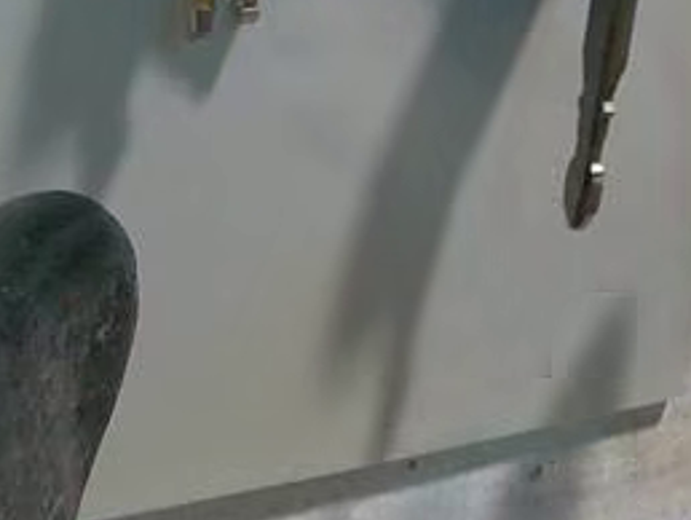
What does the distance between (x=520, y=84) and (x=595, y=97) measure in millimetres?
16

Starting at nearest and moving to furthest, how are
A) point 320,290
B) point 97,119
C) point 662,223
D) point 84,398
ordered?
point 84,398 → point 97,119 → point 320,290 → point 662,223

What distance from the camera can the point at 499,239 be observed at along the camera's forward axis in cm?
20.1

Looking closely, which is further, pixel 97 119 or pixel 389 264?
pixel 389 264

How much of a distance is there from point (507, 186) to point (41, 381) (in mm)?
128

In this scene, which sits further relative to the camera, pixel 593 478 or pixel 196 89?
pixel 593 478

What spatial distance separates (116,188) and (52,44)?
0.024 m

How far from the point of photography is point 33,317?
3.12 inches

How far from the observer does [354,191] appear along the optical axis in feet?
0.590

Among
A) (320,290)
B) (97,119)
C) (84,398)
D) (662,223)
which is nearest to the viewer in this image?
(84,398)

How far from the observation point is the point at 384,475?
21.6 cm

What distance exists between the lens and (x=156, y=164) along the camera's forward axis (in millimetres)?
160

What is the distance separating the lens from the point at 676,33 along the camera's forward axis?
19.8cm

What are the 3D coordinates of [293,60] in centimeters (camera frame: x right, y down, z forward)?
(-0.8, -3.0, 16.4)

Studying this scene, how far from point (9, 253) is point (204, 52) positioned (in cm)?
7.7

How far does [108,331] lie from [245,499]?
110mm

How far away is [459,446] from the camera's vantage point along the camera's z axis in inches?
8.74

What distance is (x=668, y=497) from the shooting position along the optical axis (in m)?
0.264

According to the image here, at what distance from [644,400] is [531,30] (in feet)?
0.328

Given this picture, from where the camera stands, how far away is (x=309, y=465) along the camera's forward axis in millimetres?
204

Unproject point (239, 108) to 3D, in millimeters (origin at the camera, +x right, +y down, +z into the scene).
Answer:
(-16, -23, 162)

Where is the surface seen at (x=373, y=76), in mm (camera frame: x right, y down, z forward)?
(5, -29, 172)

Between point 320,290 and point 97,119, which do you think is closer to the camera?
point 97,119
